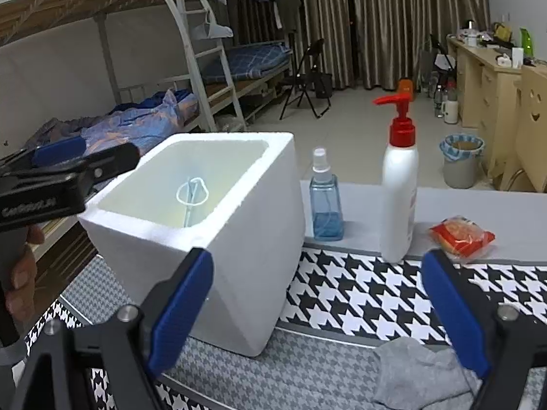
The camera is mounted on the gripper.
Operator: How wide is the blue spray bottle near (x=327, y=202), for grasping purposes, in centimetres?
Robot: 4 centimeters
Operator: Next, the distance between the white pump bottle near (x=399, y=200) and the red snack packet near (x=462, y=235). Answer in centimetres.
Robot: 12 centimeters
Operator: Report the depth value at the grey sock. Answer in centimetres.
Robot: 20 centimeters
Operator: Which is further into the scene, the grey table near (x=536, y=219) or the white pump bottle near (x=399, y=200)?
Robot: the grey table
